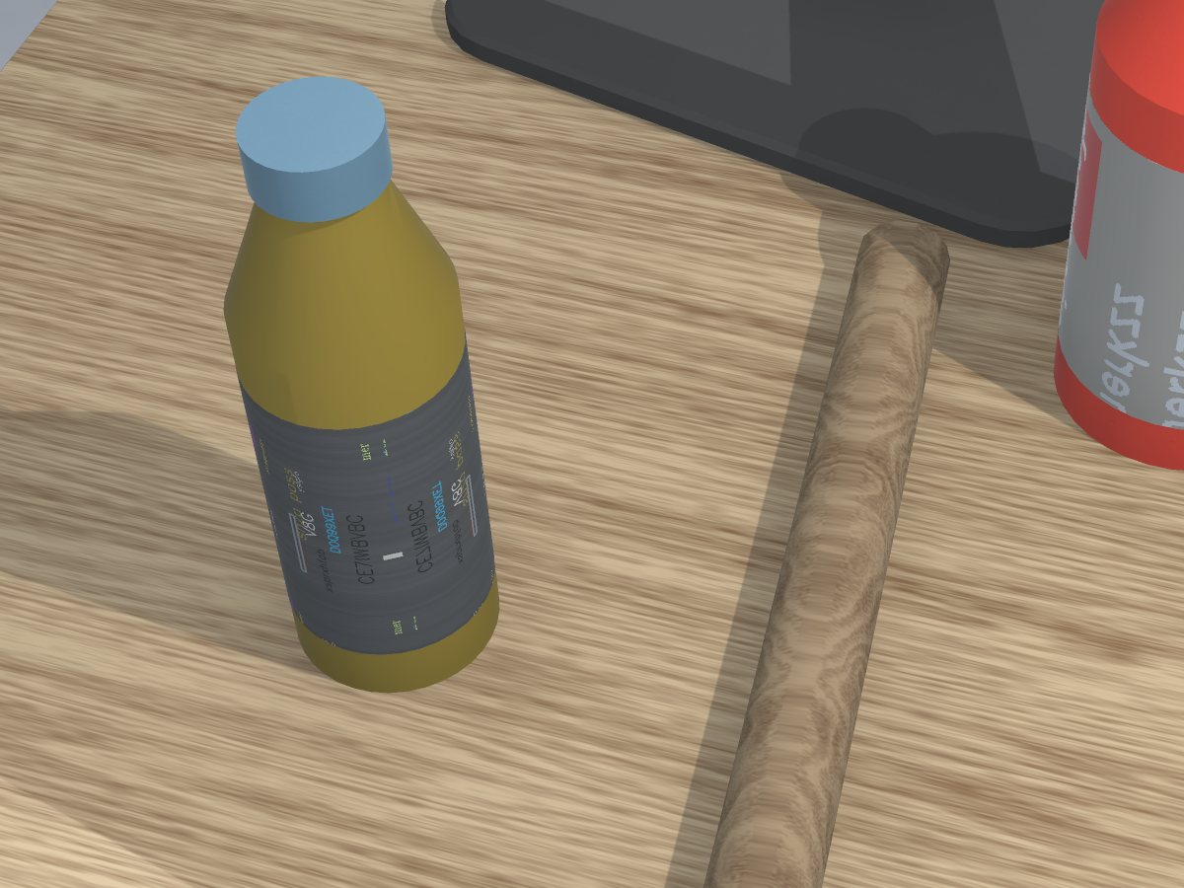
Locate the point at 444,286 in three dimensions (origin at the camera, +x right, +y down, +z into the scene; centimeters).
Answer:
(-3.1, -3.3, 50.0)

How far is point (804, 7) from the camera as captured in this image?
0.728 meters

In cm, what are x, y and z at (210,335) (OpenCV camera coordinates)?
(-10.6, -3.0, 65.6)

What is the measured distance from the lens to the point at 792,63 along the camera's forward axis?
70.9 centimetres

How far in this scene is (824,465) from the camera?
22.79 inches

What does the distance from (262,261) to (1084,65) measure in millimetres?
313

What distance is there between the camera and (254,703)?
56.8cm

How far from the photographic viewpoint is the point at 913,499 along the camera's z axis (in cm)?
60.1

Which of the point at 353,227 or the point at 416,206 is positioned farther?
the point at 416,206

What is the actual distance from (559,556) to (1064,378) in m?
0.140

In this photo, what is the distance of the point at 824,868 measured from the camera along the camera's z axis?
0.511 m

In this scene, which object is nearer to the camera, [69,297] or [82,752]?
[82,752]

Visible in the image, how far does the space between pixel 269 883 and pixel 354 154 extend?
17.2cm

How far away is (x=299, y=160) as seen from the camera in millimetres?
465

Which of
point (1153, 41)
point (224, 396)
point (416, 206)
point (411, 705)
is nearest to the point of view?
point (1153, 41)

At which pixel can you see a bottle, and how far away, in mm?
(358,396), 494 mm

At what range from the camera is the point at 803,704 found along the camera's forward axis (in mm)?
527

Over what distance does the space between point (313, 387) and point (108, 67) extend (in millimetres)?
287
